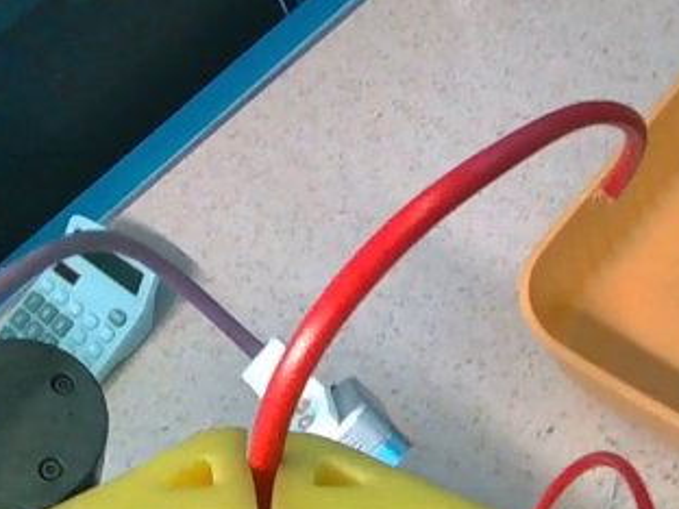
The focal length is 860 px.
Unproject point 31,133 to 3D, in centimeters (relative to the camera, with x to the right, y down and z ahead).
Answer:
(-26.6, -10.4, 70.9)

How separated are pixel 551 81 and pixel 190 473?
2.013 feet

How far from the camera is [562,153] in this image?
60.8 centimetres

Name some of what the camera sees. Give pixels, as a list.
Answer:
- red cable [449,188]

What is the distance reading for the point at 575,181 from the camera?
590 millimetres

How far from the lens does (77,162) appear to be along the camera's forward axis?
2.474 feet

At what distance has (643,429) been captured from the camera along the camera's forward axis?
0.482 metres

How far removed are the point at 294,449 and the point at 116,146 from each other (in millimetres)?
725

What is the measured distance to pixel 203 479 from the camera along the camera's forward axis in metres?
0.083

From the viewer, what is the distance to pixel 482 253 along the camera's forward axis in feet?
1.907

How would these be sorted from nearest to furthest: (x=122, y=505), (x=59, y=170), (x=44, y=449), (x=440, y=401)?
(x=122, y=505) < (x=44, y=449) < (x=440, y=401) < (x=59, y=170)

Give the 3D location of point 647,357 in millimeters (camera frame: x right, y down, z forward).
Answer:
(170, 56, 501)

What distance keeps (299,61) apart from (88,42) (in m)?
0.190

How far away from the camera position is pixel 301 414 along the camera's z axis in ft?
0.997

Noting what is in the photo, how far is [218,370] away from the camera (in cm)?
59.1

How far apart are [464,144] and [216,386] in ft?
0.828

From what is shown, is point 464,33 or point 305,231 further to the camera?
point 464,33

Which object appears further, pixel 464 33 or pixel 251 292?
pixel 464 33
